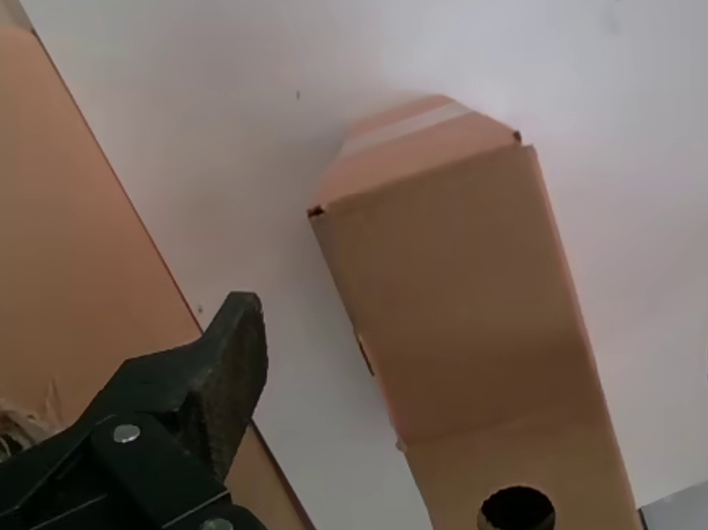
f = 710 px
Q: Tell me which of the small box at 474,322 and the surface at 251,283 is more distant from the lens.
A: the surface at 251,283
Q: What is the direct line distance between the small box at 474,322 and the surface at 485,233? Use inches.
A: about 0.9 in
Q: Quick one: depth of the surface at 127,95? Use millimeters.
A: about 395 mm
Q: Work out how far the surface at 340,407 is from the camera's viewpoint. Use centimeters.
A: about 46.0 cm
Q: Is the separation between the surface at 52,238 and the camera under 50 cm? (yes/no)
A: yes
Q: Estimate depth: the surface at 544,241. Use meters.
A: about 0.156 m
